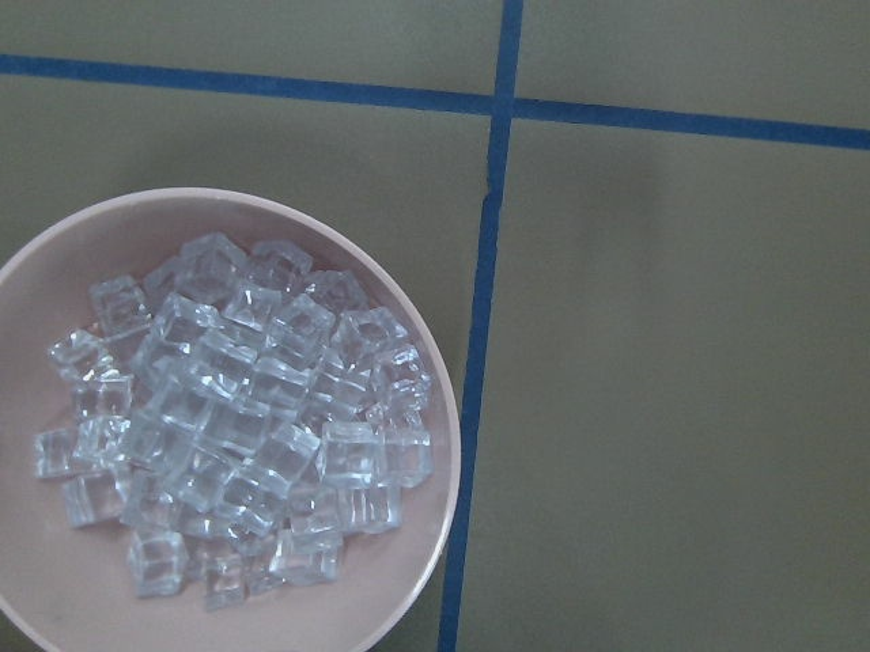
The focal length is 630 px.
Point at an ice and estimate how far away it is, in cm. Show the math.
Location: (158, 553)
Endpoints: (157, 529), (157, 595)
Span in the image = 595 - 529 = 66 px
Physical span ≈ 3.0 cm
Depth = focal length * physical span / span in the image = 630 * 3.0 / 66 = 28.6 cm
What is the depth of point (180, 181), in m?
0.33
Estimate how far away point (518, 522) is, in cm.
33.8
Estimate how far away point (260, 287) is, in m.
0.27
